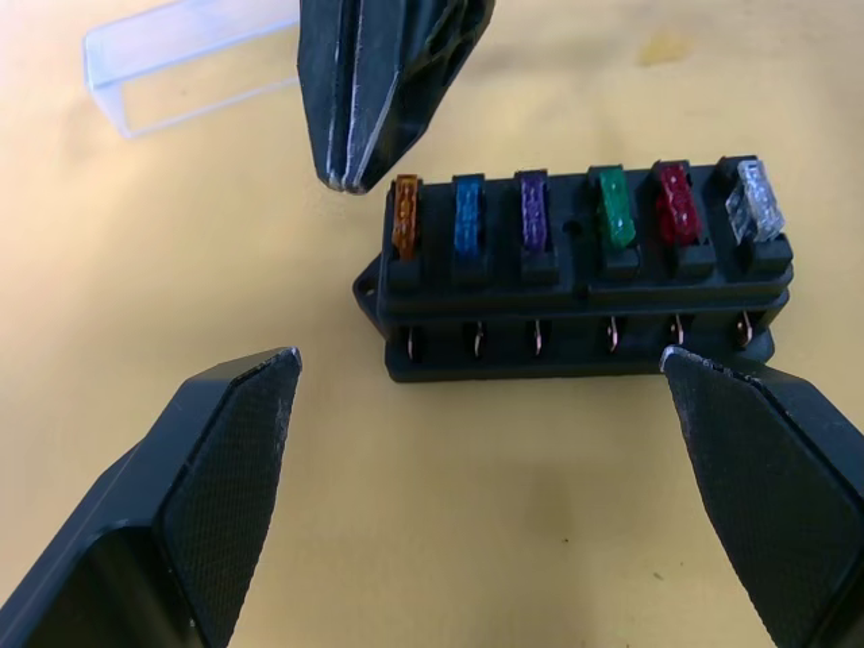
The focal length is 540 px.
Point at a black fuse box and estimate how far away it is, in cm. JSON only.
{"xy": [583, 307], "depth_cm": 11.7}
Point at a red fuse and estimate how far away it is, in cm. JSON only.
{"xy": [677, 208], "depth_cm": 11.2}
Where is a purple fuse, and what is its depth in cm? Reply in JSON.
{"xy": [532, 181], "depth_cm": 12.1}
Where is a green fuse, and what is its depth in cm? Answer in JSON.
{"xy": [616, 222], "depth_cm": 11.3}
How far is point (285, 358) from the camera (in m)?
0.094
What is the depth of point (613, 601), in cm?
10.4
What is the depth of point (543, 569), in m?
0.109
